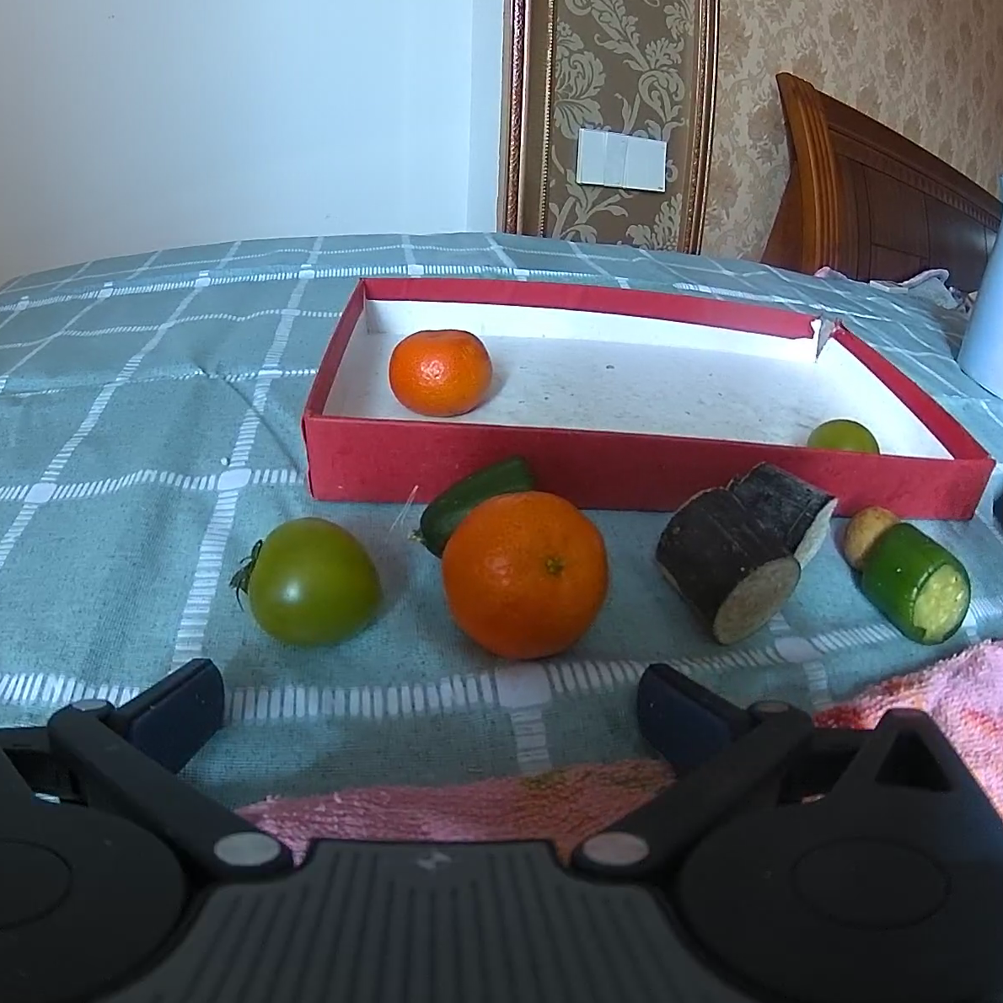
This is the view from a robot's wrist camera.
Q1. Which wording, closer to or farther from, turns 'the green tomato @ (x=311, y=581) is ___ the lens than the green fruit @ (x=839, y=433)' into a correct statement?
A1. Closer to

Q2. To stop the green tomato @ (x=311, y=581) from being pushed sideways into the green fruit @ (x=839, y=433), which side of the green tomato @ (x=311, y=581) should a stopper go on, right or left, as the camera sees it?
A2. Right

Q3. Assuming grippers parked at each side edge of the image and the closer one picks things up, will the right gripper pick up the green tomato @ (x=311, y=581)?
A3. No

Q4. Were the photo reflected across its horizontal midline, where would the green fruit @ (x=839, y=433) end up, left or right?
A4. Right

